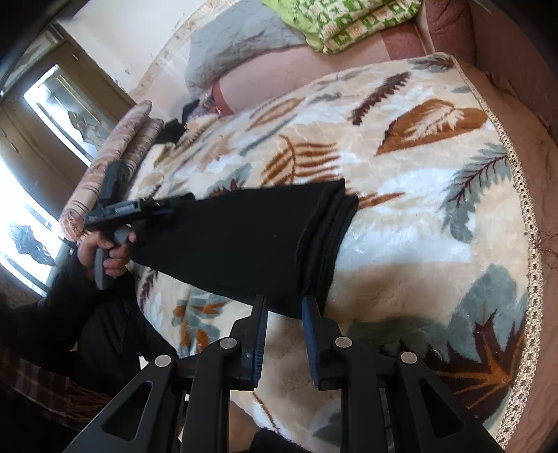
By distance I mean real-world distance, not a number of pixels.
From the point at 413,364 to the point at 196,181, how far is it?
475 mm

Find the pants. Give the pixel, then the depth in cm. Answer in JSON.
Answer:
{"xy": [227, 244], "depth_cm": 21.6}

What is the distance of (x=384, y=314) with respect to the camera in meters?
0.115

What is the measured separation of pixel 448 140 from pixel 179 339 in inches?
14.49

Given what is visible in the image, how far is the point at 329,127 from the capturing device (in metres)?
0.259

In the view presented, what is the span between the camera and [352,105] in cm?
28.2

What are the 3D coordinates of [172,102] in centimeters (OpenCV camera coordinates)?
(-75.2, -100.9, 111.1)

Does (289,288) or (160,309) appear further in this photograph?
(160,309)

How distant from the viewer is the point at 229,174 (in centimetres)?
34.9

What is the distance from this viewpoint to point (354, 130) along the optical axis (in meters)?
0.240

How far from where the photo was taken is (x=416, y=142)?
17.7cm

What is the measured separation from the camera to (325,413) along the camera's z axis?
0.103 m

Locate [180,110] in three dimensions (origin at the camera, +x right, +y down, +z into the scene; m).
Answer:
(-0.704, -0.957, 1.165)

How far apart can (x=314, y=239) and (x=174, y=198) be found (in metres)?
0.265

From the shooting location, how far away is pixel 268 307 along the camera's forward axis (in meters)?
0.154

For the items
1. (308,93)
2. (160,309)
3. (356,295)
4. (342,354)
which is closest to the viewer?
(342,354)

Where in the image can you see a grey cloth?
(237, 45)

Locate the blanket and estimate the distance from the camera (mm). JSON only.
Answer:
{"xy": [400, 227], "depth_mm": 138}

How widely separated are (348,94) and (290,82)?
1.135ft

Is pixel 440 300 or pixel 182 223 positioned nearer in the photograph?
pixel 440 300
